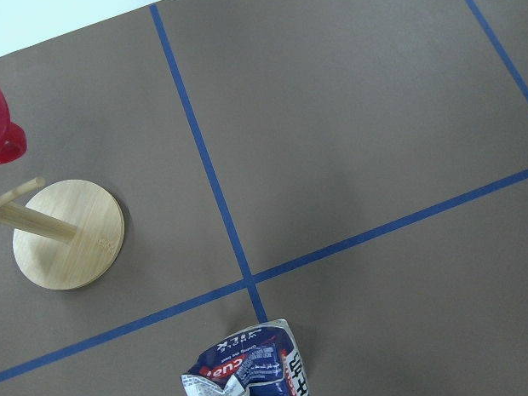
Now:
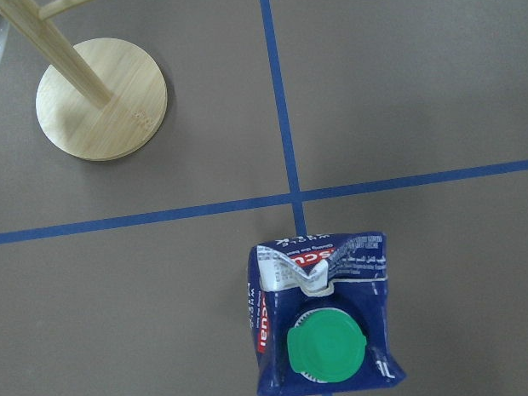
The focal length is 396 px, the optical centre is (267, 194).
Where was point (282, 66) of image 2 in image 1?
[215, 169]
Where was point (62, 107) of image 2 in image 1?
[36, 250]
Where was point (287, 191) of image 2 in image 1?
[241, 277]
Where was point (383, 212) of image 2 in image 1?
[326, 277]
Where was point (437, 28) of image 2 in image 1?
[339, 107]
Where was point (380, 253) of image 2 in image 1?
[273, 360]
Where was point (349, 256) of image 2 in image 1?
[255, 365]
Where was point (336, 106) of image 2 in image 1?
[268, 193]
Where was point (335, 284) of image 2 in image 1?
[250, 388]
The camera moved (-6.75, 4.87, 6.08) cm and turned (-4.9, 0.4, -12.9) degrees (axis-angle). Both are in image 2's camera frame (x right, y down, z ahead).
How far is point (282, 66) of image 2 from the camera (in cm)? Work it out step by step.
In image 1: (215, 169)
Lens distortion: small
Corrected for the turn = (215, 169) rotated by (4.9, -0.4, 12.9) degrees = (222, 124)
Disparity in x = 222 - 282 = -60 px
Pixels from centre = 222 - 267 = -45 px
Depth = (focal length × move right - pixels from centre × move ahead) / disparity = (396 × (-6.75) - (-45) × 6.08) / (-60) = (-2673 - (-273.6)) / (-60) = -2399.4 / (-60) = 40.0 cm
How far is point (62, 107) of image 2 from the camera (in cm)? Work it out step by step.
In image 1: (36, 250)
Lens distortion: small
Corrected for the turn = (36, 250) rotated by (4.9, -0.4, 12.9) degrees = (30, 163)
Disparity in y = 163 - 107 = 56 px
Pixels from centre = 163 - 194 = -31 px
Depth = (focal length × move down - pixels from centre × move ahead) / disparity = (396 × 4.87 - (-31) × 6.08) / 56 = (1928.52 - (-188.48)) / 56 = 2117 / 56 = 37.8 cm
